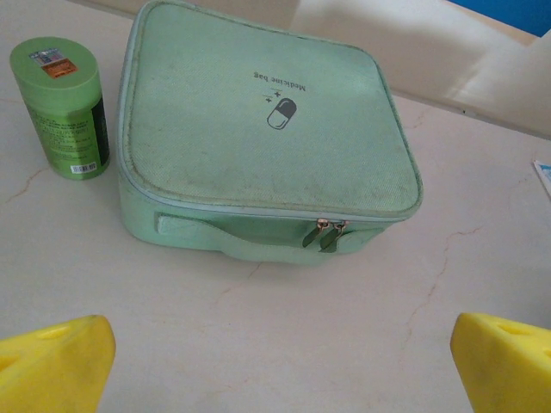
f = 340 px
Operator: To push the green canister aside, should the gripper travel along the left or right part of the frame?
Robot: left
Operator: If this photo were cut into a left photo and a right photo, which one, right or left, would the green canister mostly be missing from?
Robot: right
